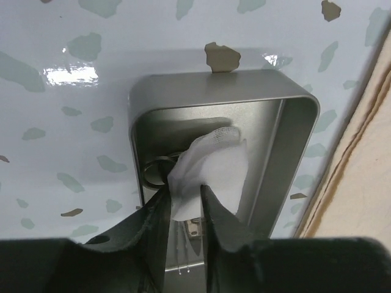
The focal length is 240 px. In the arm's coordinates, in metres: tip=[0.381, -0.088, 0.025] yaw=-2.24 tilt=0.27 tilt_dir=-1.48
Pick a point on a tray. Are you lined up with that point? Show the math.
Tray: pixel (296, 128)
Where the gripper would land: (186, 187)
Gap right in the picture: about 0.059 m
Gap up in the picture: about 0.042 m
Picture right, in the arm's axes = (cos(yaw), sin(yaw)) = (cos(-2.24), sin(-2.24)) = (-0.620, -0.784)
Picture up, in the arm's axes = (-sin(yaw), cos(yaw)) = (0.784, -0.620)
Move = gap right * picture right + gap up * picture up = 0.059 * (-0.620, -0.784) + 0.042 * (0.784, -0.620) = (-0.004, -0.072) m
Goal = tip + move = (0.381, -0.088) + (-0.004, -0.072) = (0.377, -0.160) m
Distance to move = sqrt((-0.004)^2 + (-0.072)^2) = 0.072 m
Lined up (within 0.02 m)? 0.072 >= 0.02, so no
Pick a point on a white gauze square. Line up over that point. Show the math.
White gauze square: pixel (210, 162)
Where the gripper would land: (186, 187)
Gap right in the picture: about 0.013 m
Gap up in the picture: about 0.026 m
Picture right, in the arm's axes = (cos(yaw), sin(yaw)) = (cos(-2.24), sin(-2.24)) = (-0.620, -0.784)
Picture up, in the arm's axes = (-sin(yaw), cos(yaw)) = (0.784, -0.620)
Move = gap right * picture right + gap up * picture up = 0.013 * (-0.620, -0.784) + 0.026 * (0.784, -0.620) = (0.012, -0.026) m
Goal = tip + move = (0.381, -0.088) + (0.012, -0.026) = (0.393, -0.114) m
Distance to move = sqrt(0.012^2 + (-0.026)^2) = 0.029 m
Lined up before moving (within 0.02 m)? 0.029 >= 0.02, so no
